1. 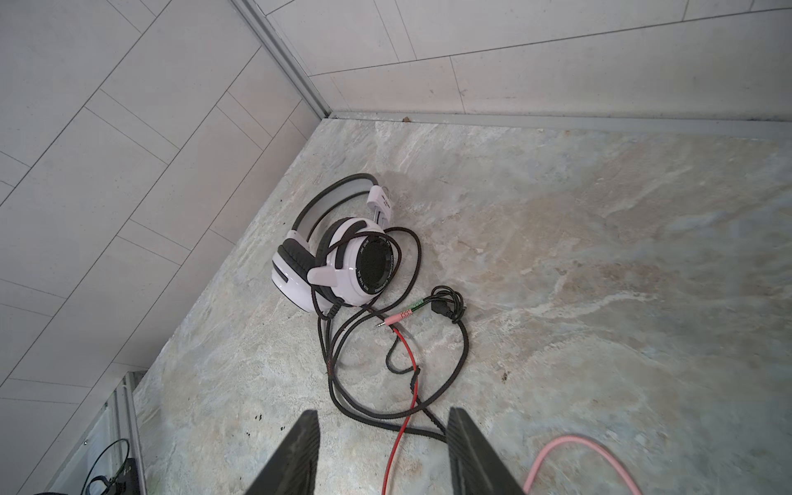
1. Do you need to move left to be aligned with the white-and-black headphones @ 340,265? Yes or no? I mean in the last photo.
Yes
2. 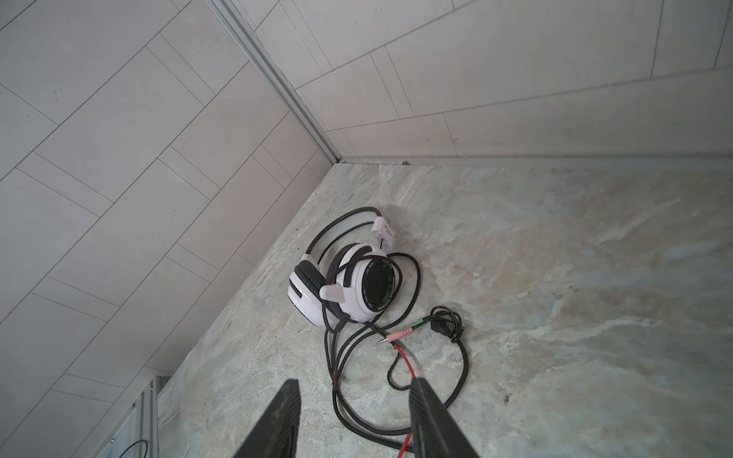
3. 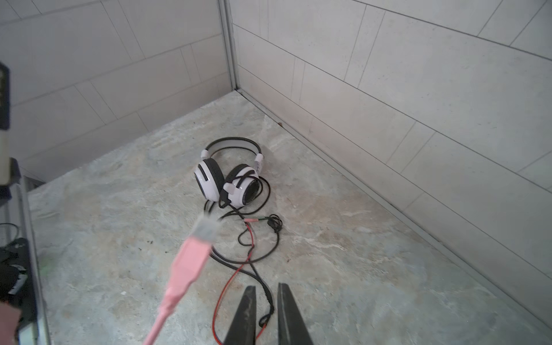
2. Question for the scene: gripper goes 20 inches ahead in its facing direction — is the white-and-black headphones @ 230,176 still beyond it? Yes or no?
No
